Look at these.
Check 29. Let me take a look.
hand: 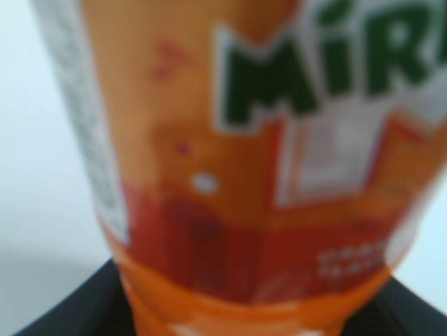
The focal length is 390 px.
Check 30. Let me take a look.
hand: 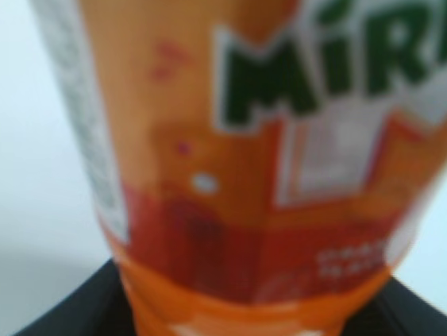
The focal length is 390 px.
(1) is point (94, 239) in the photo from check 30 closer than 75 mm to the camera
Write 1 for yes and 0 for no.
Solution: 0
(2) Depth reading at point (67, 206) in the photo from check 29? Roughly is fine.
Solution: 187 mm or so.
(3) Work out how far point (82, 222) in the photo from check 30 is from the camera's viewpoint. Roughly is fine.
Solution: Point (82, 222) in the photo from check 30 sits about 181 mm away.
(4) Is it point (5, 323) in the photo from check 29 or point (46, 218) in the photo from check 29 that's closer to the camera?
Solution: Point (5, 323) in the photo from check 29 is closest.
